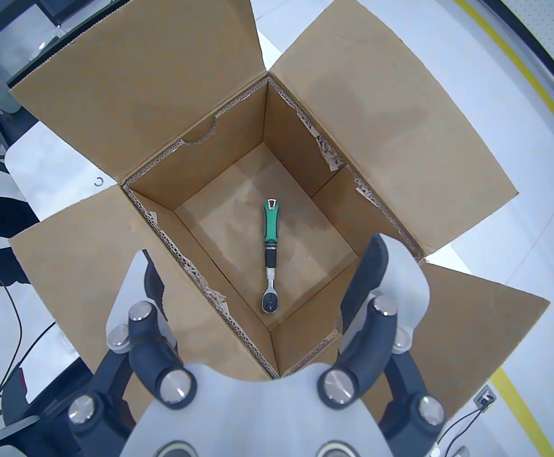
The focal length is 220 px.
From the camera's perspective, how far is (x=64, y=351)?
0.644 metres

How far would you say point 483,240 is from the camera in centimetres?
119.2

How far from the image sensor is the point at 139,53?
0.590 ft

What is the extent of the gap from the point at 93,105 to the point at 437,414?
0.302 metres

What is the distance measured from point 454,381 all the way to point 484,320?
0.060 m

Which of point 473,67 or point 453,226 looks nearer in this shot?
point 453,226

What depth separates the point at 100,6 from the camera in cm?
103.9

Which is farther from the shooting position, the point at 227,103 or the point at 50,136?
the point at 50,136

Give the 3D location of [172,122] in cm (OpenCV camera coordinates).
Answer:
(-12.1, -11.8, 24.0)

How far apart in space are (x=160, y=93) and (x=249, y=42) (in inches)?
4.40

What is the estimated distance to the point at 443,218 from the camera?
261 millimetres

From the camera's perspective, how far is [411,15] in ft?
4.324

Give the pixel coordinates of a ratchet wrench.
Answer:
(271, 233)

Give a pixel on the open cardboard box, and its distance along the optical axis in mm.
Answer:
(297,155), 358 mm

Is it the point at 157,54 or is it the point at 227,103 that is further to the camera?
the point at 227,103

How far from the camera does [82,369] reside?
1.981 feet

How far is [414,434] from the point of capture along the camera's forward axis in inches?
2.47

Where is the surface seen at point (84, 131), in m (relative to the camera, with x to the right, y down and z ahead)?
(-0.186, -0.092, 0.192)

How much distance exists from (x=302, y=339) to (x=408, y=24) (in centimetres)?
193.9
